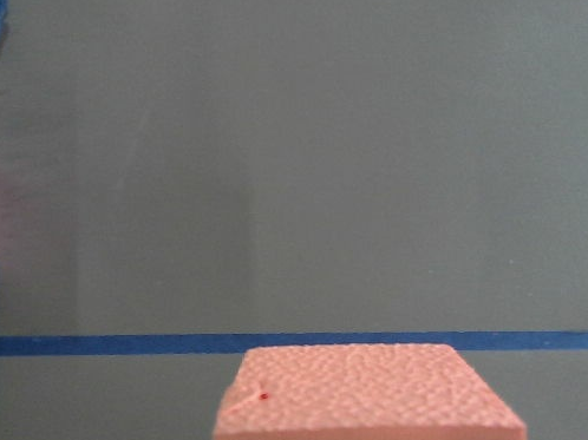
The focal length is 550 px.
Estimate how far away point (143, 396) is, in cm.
27.3
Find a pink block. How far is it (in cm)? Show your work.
Position in the image: (319, 411)
Edge pixels: (219, 410), (511, 410)
Apparent size = 511 - 219 = 292 px
Real size ≈ 5.3 cm
Depth = focal length × real size / apparent size = 550 × 5.3 / 292 = 10.0 cm
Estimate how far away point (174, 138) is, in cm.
28.9
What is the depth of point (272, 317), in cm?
28.1
